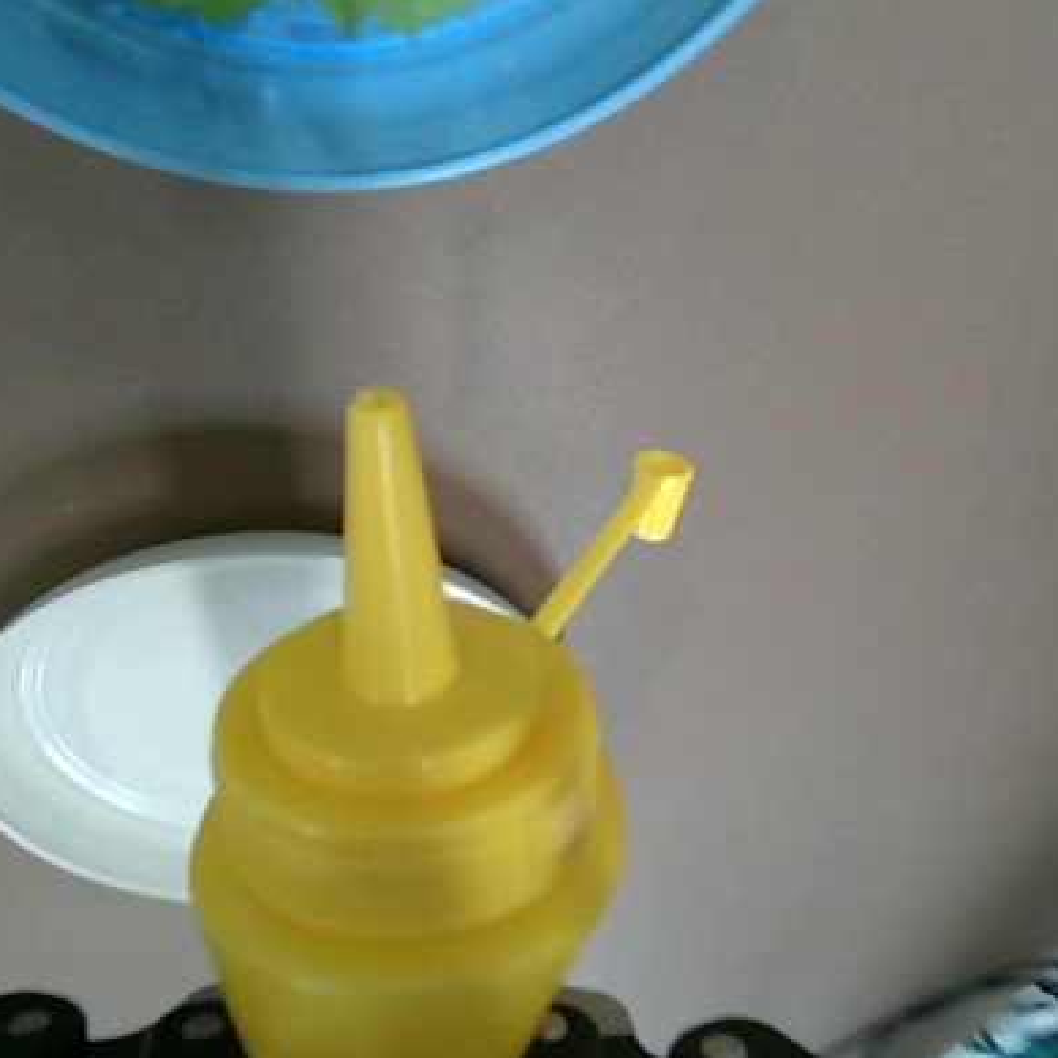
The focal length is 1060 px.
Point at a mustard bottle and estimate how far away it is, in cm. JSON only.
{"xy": [409, 847], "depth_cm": 8.9}
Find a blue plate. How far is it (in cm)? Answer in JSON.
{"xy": [270, 99], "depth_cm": 19.9}
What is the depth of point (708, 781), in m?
0.43
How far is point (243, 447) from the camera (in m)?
0.28
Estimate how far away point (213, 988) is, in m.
0.13
